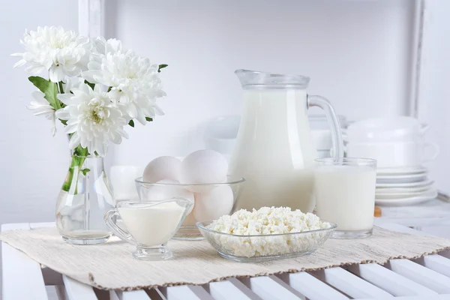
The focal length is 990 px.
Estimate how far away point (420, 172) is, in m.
1.66
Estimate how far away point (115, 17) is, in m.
1.87
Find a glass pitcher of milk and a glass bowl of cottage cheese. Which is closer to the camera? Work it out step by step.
Glass pitcher of milk: at (277, 142), depth ≈ 127.9 cm
Glass bowl of cottage cheese: at (265, 234), depth ≈ 105.9 cm
Depths: 105.9 < 127.9
Closer to the camera: glass bowl of cottage cheese
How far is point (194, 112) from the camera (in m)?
1.96
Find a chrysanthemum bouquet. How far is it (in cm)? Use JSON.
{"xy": [88, 114], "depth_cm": 113.5}
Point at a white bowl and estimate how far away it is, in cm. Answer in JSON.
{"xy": [394, 153], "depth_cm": 169.3}
